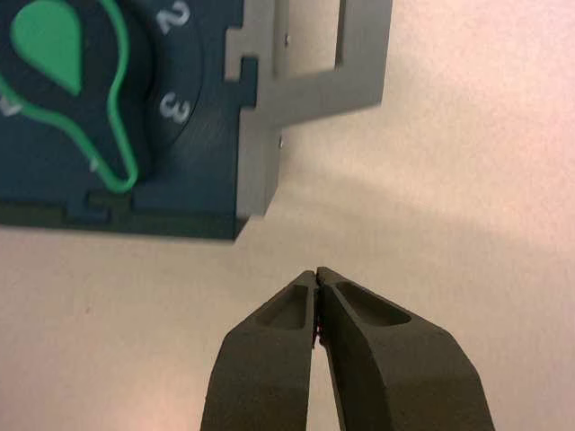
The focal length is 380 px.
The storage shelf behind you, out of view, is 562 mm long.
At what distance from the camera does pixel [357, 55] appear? Close to 12.3 cm.
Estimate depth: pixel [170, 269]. 23.9 cm, roughly.
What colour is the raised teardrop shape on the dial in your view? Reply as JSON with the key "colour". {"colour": "green"}
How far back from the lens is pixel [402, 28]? It's 20.5 cm away.
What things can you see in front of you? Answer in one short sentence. I can see a dark blue panel with a numbered dial, a grey bracket-like part, a pale surface and dark gripper fingers.
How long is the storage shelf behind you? 562 mm
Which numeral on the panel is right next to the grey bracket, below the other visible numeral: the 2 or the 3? The 3
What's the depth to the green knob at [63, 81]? 11.6 cm from the camera.
